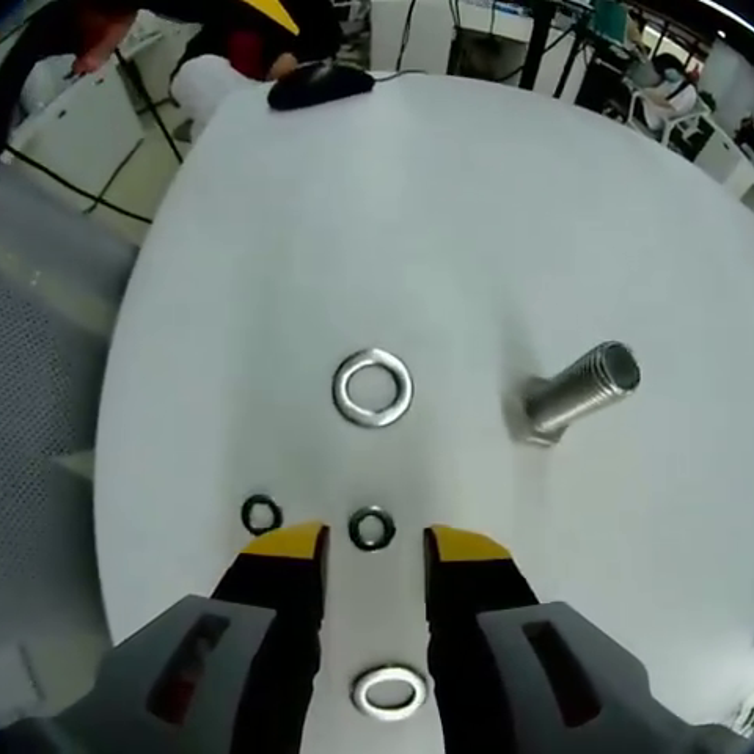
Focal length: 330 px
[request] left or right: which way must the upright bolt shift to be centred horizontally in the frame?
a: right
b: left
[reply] b
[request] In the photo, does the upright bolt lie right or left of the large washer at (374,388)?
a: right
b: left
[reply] a
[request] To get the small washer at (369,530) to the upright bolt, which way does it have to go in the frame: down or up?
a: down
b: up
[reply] b
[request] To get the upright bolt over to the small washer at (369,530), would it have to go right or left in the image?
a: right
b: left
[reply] b
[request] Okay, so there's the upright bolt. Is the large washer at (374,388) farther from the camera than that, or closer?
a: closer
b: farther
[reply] b
